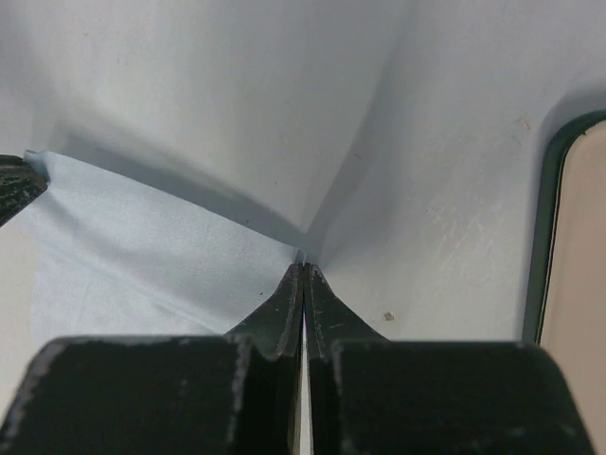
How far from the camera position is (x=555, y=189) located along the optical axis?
120 mm

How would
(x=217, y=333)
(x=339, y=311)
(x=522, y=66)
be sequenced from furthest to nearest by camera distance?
(x=217, y=333) → (x=522, y=66) → (x=339, y=311)

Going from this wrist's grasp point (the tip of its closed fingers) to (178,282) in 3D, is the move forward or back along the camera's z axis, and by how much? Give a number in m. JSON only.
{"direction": "forward", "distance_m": 0.020}

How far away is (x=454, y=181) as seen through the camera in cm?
13.1

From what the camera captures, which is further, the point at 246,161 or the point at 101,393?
the point at 246,161

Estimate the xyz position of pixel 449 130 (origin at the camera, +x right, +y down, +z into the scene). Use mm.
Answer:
(48, -34, 126)

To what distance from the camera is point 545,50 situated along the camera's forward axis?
11.2 centimetres

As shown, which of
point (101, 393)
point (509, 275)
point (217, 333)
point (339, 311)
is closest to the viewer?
point (101, 393)

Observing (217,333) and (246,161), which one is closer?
(246,161)

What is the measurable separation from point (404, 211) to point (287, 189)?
0.046 m

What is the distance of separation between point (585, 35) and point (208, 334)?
0.184 metres

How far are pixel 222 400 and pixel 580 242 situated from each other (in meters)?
0.142

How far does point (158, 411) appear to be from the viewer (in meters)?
0.030

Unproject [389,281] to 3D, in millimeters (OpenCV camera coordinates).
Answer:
(33, 20, 149)

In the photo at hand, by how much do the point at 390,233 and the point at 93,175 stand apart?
12.5 centimetres

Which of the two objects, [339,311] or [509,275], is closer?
[339,311]

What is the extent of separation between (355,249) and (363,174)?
3.0cm

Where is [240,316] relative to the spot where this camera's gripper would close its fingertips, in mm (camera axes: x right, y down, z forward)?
(-30, 23, 20)

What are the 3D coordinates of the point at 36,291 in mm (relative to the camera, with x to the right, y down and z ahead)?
(-142, 32, 192)

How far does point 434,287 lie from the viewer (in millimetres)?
146

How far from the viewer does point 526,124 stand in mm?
120

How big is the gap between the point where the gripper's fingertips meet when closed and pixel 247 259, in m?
0.027

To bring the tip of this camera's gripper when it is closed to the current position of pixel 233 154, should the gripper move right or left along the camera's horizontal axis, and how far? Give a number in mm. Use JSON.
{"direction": "left", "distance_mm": 28}

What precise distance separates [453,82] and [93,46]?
13.4 cm

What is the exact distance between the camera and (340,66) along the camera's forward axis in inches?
4.96

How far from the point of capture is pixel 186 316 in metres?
0.177

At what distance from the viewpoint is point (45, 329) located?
20.1 cm
